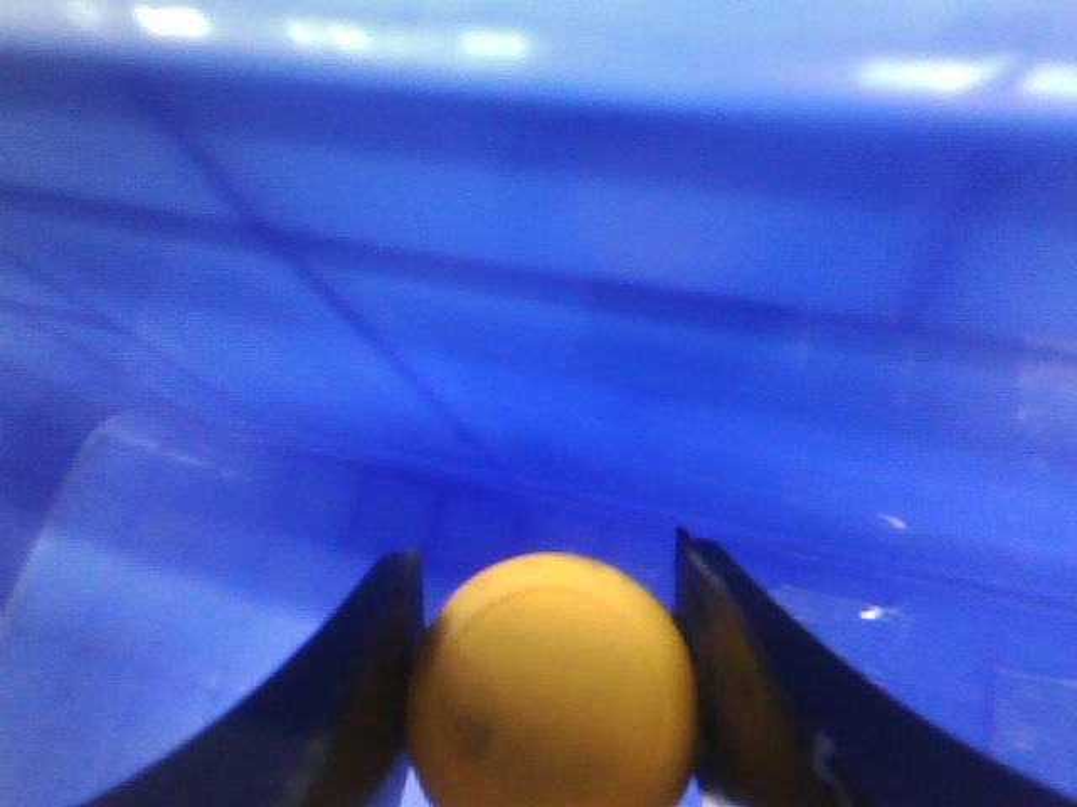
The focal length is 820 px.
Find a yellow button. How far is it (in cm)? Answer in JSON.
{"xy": [551, 698], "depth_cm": 9.3}
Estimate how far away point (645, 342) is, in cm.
9.8
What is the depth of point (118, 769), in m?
0.19
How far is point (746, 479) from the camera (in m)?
0.14
